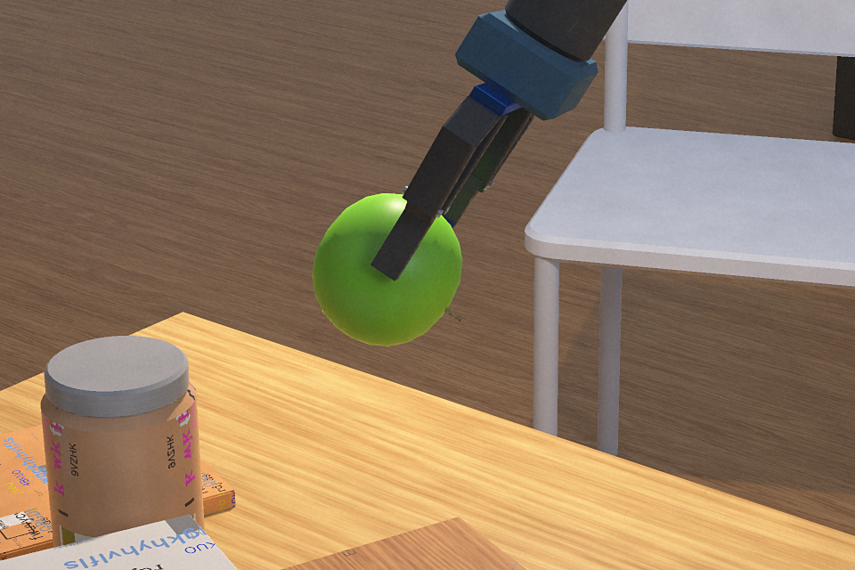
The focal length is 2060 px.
1. How far back from the lens is the jar at pixel (119,437)?
(1) 222 cm
(2) 103 cm
(3) 1036 cm
(4) 480 cm
(2)
2. The point at (373,132) vs the point at (382,354), which is nearer the lens?
(1) the point at (373,132)
(2) the point at (382,354)
(2)
3. Give an estimate of the distance between the jar at pixel (119,437) and the point at (106,520).
(1) 3 cm
(2) 8 cm
(3) 2 cm
(4) 5 cm
(4)
4. If you measured straight from the point at (146,501) to the point at (199,97) with a ruler, what would you get?
(1) 684 cm
(2) 1389 cm
(3) 166 cm
(4) 337 cm
(4)
5. Quick one: how much further out is the point at (250,164) than the point at (146,501)?
(1) 82 cm
(2) 154 cm
(3) 290 cm
(4) 44 cm
(3)
6. whats closer to the camera the point at (199,97) or the point at (209,207)
(1) the point at (199,97)
(2) the point at (209,207)
(2)
